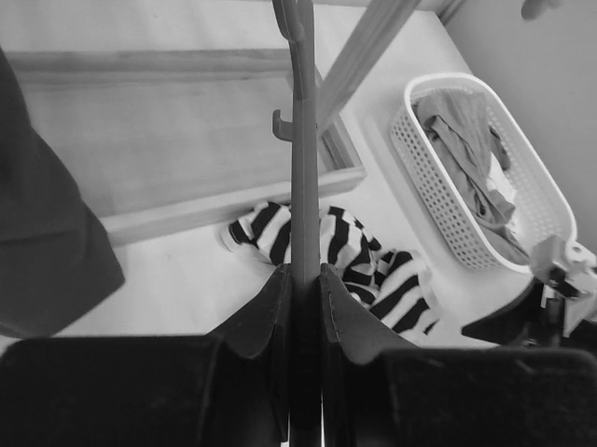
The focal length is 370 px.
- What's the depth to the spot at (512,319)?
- about 39.6 cm
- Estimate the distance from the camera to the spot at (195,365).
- about 3.4 cm
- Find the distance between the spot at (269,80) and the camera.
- about 58.8 cm
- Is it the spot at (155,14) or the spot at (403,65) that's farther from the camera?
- the spot at (403,65)
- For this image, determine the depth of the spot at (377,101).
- about 67.4 cm
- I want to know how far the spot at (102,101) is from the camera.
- about 47.0 cm
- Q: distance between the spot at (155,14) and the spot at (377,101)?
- about 39.8 cm
